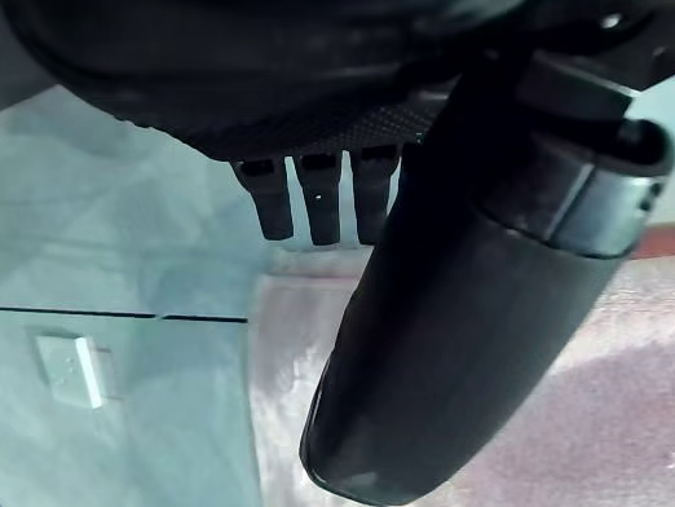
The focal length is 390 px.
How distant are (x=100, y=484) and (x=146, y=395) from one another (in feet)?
0.60

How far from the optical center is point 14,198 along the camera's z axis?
1.564 feet

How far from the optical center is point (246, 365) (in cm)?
31.2

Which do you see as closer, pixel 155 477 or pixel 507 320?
pixel 507 320

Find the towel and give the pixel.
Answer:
[651, 431]

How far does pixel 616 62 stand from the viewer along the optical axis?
0.04 meters

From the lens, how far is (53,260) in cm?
45.3

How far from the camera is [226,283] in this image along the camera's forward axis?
31.3 cm

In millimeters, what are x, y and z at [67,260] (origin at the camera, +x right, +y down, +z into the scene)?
(-290, 8, 438)

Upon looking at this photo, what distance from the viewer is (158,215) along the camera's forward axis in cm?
34.6

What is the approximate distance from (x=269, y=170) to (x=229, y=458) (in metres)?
0.31

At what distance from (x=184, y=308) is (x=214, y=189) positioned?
0.11m

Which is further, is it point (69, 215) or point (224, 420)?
point (69, 215)

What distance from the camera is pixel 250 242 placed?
0.960 feet

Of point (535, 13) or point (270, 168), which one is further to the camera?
point (270, 168)

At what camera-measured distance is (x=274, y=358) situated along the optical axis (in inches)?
11.44

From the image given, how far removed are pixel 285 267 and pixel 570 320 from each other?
0.762ft

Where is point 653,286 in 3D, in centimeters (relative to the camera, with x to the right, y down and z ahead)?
(13.9, 1.5, 16.3)
